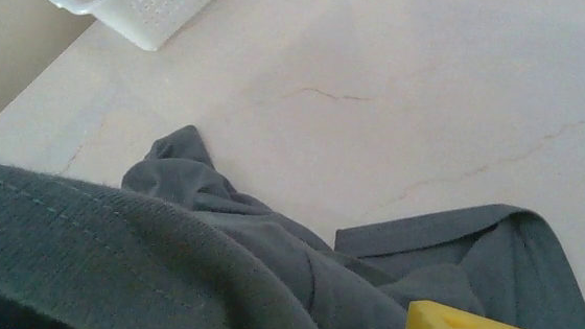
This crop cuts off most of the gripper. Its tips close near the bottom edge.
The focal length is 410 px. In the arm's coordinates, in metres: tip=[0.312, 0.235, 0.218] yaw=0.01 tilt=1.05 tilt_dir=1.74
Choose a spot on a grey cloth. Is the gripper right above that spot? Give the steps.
Grey cloth: at (281, 326)
Going straight down, the gripper lands at: (314, 319)
Error right in the picture ~ -0.005 m
Error up in the picture ~ -0.003 m
Picture right, in the arm's axes = (cos(yaw), sin(yaw)) = (cos(0.01), sin(0.01)) = (1.000, 0.010)
Picture up, in the arm's axes = (-sin(yaw), cos(yaw)) = (-0.010, 1.000)
Move = error right * picture right + error up * picture up = -0.005 * (1.000, 0.010) + (-0.003) * (-0.010, 1.000) = (-0.005, -0.003) m
New position = tip + move = (0.312, 0.235) + (-0.005, -0.003) = (0.307, 0.232) m
Distance to move = sqrt((-0.005)**2 + (-0.003)**2) = 0.006 m
Lined up (within 0.02 m)? 0.006 < 0.02, so yes
